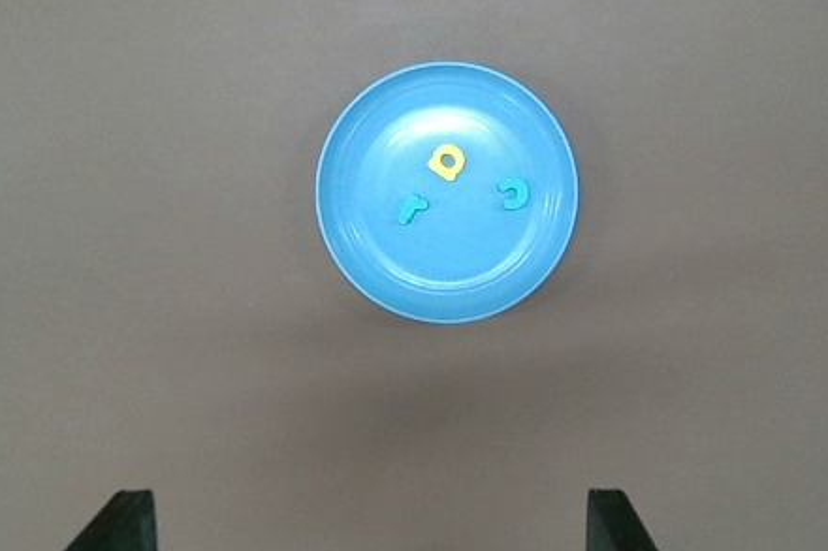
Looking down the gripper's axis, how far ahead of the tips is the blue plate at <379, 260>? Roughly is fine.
Around 0.41 m to go.

